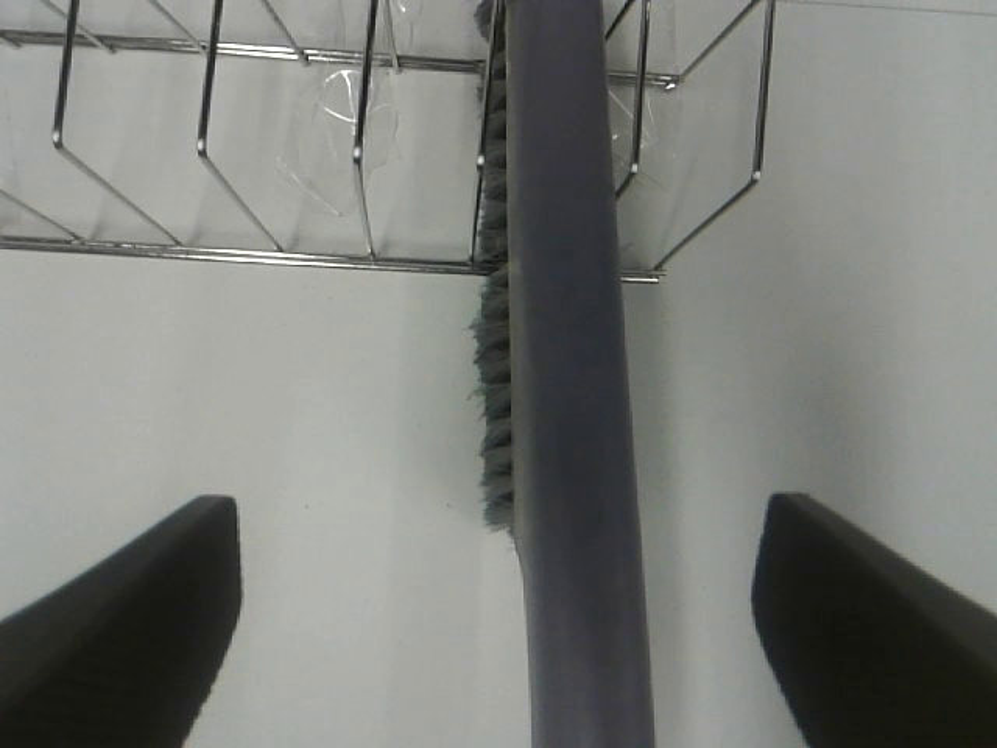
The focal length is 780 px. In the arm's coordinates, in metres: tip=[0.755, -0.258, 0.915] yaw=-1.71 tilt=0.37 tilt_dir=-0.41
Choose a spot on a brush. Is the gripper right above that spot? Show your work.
Brush: at (569, 391)
Where the gripper would land: (438, 422)
Error right in the picture ≈ 0.027 m
Error up in the picture ≈ 0.020 m
Picture right, in the arm's axes = (cos(yaw), sin(yaw)) = (cos(-1.71), sin(-1.71)) = (-0.139, -0.990)
Picture up, in the arm's axes = (-sin(yaw), cos(yaw)) = (0.990, -0.139)
Move = error right · picture right + error up · picture up = 0.027 · (-0.139, -0.990) + 0.020 · (0.990, -0.139) = (0.016, -0.030) m
Goal = tip + move = (0.755, -0.258) + (0.016, -0.030) = (0.771, -0.288) m
Distance to move = √(0.016² + (-0.030)²) = 0.034 m
Lined up (within 0.02 m)? 0.034 ≥ 0.02, so no
